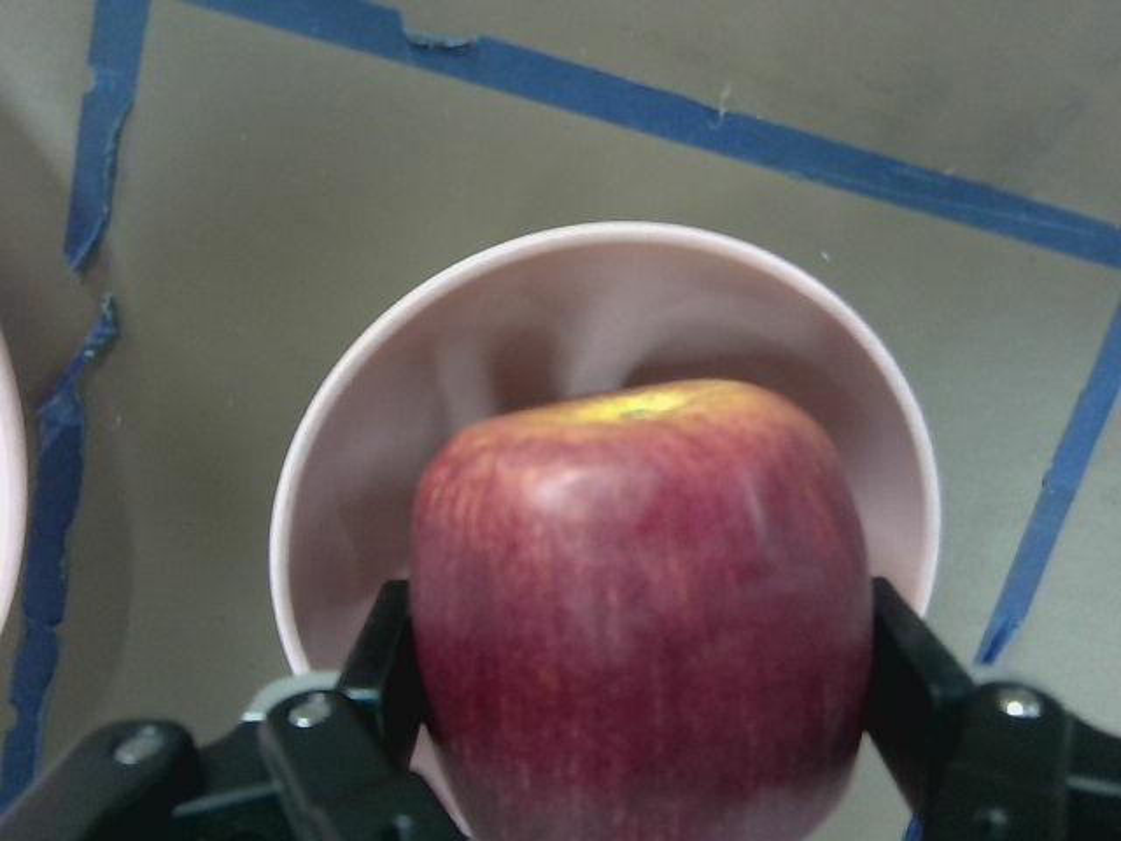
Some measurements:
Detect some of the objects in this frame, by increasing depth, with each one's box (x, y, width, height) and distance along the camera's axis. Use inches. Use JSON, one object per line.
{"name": "pink bowl", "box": [0, 335, 28, 294], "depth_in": 6.1}
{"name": "pink bowl", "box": [270, 223, 671, 448], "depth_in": 7.3}

